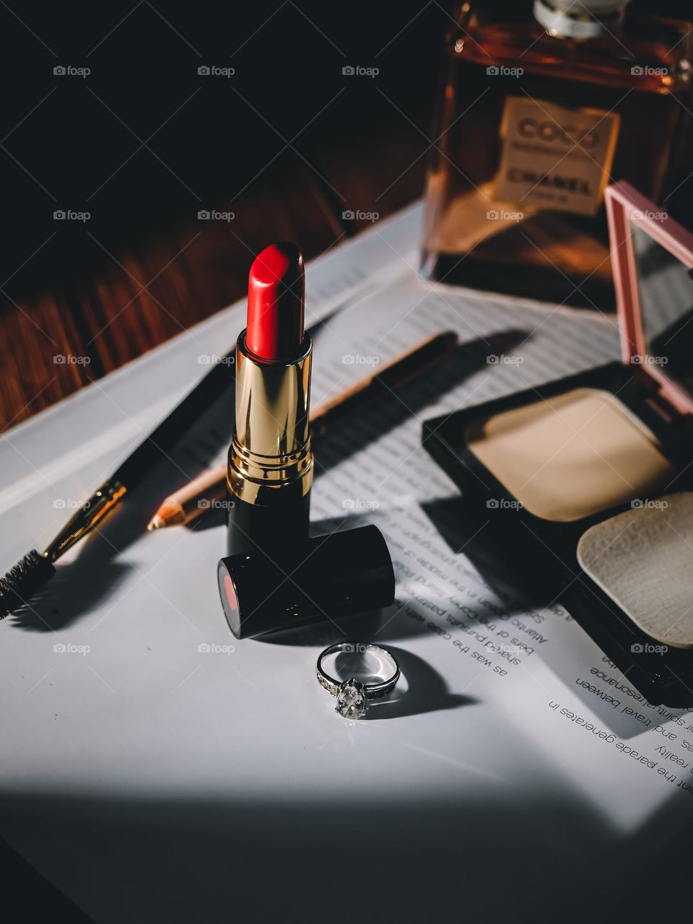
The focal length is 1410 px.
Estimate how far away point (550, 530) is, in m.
0.35
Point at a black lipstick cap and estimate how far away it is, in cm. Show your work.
Position in the image: (306, 583)
Opposite edges: (223, 601), (391, 563)
Apparent size = √((391 − 223)² + (601 − 563)²) = 172 px
Real size ≈ 4.2 cm
Depth = focal length × real size / apparent size = 1410 × 4.2 / 172 = 34.4 cm
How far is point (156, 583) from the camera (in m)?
0.35
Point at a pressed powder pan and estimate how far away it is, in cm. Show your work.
Position in the image: (572, 455)
Opposite edges: (467, 444), (672, 465)
Apparent size = √((672 − 467)² + (465 − 444)²) = 206 px
Real size ≈ 5.6 cm
Depth = focal length × real size / apparent size = 1410 × 5.6 / 206 = 38.3 cm
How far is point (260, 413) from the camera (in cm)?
32.4
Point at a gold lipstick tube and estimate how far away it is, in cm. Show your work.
Position in the image: (269, 452)
Opposite edges: (266, 550), (274, 362)
Apparent size = √((274 − 266)² + (550 − 362)²) = 188 px
Real size ≈ 4.5 cm
Depth = focal length × real size / apparent size = 1410 × 4.5 / 188 = 33.8 cm
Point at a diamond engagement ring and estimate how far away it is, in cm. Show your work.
Position in the image: (354, 686)
Opposite edges: (332, 695), (393, 656)
Apparent size = √((393 − 332)² + (695 − 656)²) = 72 px
Real size ≈ 1.7 cm
Depth = focal length × real size / apparent size = 1410 × 1.7 / 72 = 33.3 cm
